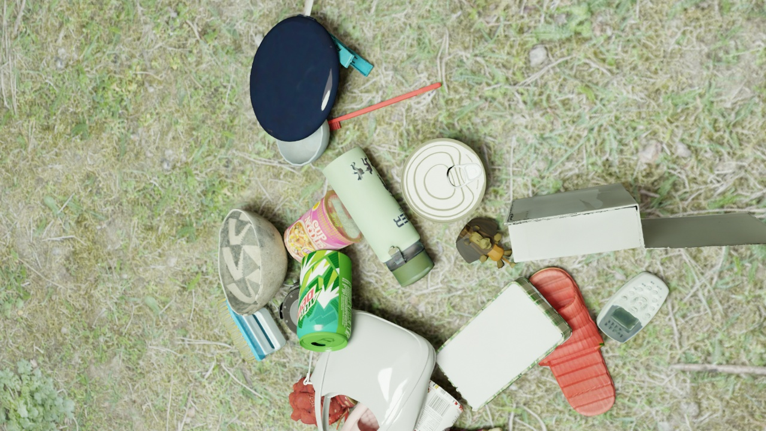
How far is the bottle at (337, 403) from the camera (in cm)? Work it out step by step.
Edge pixels: (290, 393), (346, 418)
Real size parallel to the image plane: about 10.6 cm
Apparent size = sqrt((346 - 290)^2 + (418 - 393)^2) = 61 px
Focal length: about 550 px
Depth = focal length * real size / apparent size = 550 * 10.6 / 61 = 95.6 cm
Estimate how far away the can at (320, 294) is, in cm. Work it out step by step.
Edge pixels: (324, 250), (324, 351)
Real size parallel to the image plane: about 16.0 cm
Apparent size = 351 - 250 = 101 px
Depth = focal length * real size / apparent size = 550 * 16.0 / 101 = 87.1 cm
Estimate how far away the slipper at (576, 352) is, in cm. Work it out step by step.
Edge pixels: (550, 267), (587, 415)
Real size parallel to the image plane: about 23.5 cm
Apparent size = sqrt((587 - 550)^2 + (415 - 267)^2) = 153 px
Depth = focal length * real size / apparent size = 550 * 23.5 / 153 = 84.5 cm
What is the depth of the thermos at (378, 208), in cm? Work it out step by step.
Edge pixels: (339, 156), (420, 279)
Real size parallel to the image plane: about 23.6 cm
Apparent size = sqrt((420 - 339)^2 + (279 - 156)^2) = 147 px
Depth = focal length * real size / apparent size = 550 * 23.6 / 147 = 88.3 cm
